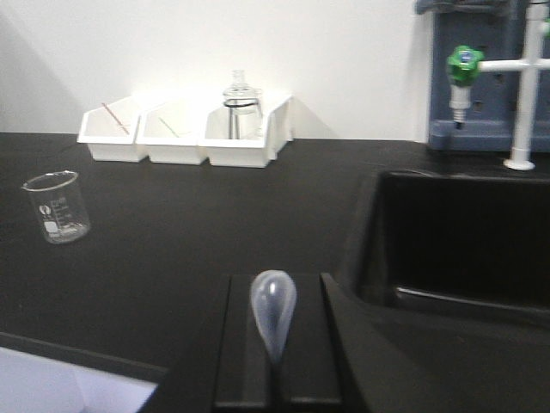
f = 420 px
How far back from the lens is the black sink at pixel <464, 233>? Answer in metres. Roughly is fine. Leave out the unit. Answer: 0.81
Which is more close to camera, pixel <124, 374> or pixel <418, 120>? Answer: pixel <124, 374>
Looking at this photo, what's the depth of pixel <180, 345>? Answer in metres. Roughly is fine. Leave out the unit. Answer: 0.46
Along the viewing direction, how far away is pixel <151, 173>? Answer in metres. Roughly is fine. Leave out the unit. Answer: 0.94
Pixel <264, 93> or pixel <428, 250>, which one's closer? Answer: pixel <428, 250>
